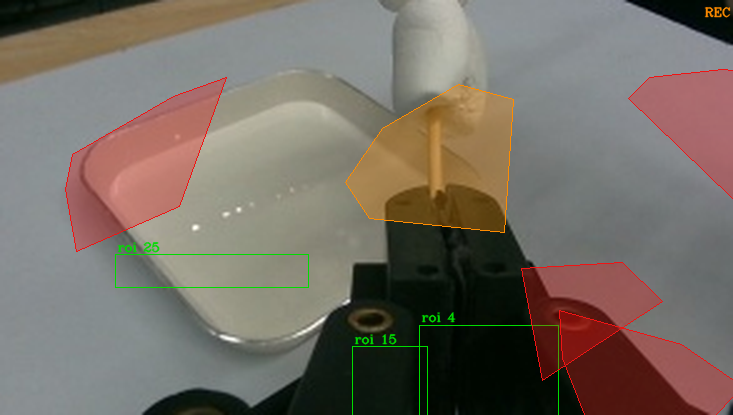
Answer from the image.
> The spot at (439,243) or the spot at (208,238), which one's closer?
the spot at (439,243)
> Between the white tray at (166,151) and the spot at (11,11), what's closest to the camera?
the white tray at (166,151)
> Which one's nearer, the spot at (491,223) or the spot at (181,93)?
the spot at (491,223)
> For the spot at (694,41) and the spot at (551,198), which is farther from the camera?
the spot at (694,41)
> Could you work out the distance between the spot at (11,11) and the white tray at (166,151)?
1696 mm
